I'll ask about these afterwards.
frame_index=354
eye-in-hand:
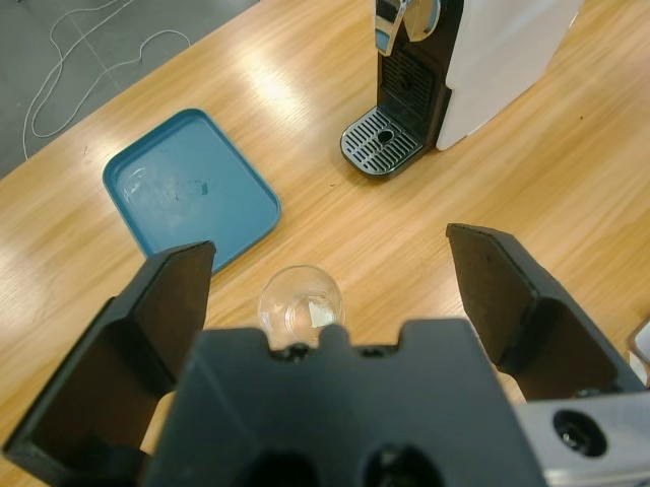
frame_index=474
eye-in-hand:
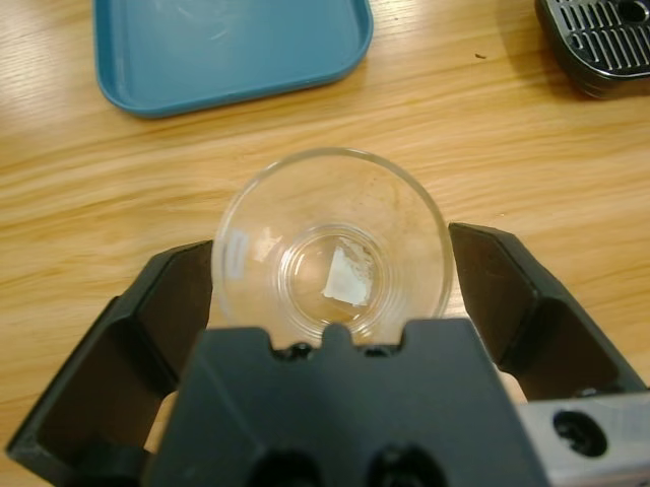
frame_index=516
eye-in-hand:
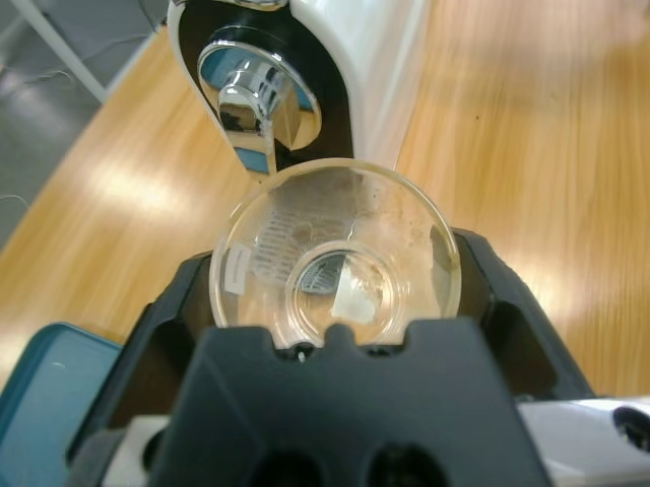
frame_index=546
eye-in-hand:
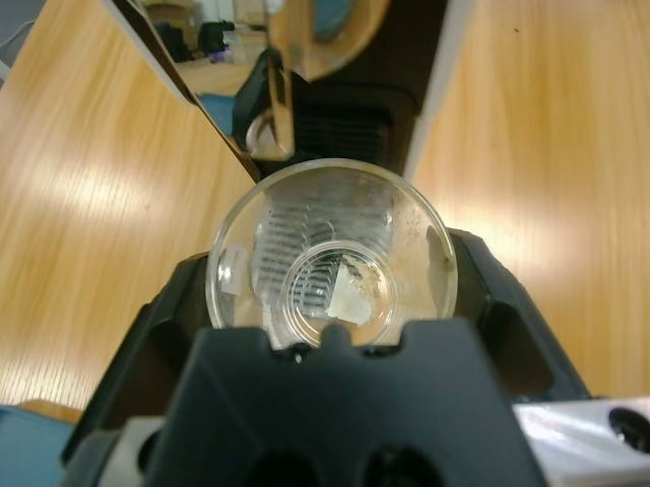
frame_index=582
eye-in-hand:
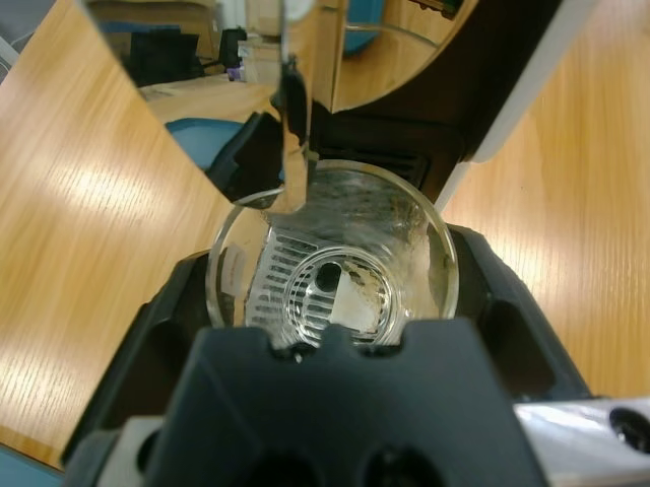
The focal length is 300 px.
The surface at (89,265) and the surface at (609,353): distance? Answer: Somewhere around 13.5 inches.
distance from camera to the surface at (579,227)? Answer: 7.6 inches.
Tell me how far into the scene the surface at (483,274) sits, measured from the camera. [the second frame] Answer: It's 3.8 inches away.
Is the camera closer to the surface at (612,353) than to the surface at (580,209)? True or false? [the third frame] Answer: true
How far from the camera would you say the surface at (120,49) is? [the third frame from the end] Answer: The depth is 70.6 inches.
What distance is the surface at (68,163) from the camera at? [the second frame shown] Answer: It's roughly 7.2 inches from the lens.
